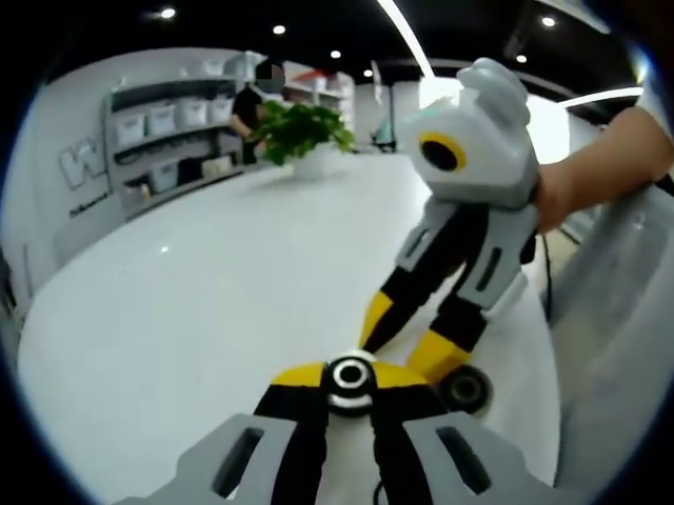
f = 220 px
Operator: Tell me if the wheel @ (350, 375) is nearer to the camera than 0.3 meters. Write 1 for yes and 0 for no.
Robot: 1
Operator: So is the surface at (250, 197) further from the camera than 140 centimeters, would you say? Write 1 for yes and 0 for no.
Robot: 0
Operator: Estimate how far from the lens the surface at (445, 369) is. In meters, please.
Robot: 0.098 meters
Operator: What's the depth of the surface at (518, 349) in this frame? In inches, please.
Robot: 5.3 inches
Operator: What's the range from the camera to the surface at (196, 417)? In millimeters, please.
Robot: 100 millimeters
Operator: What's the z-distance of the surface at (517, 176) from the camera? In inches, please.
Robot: 3.1 inches
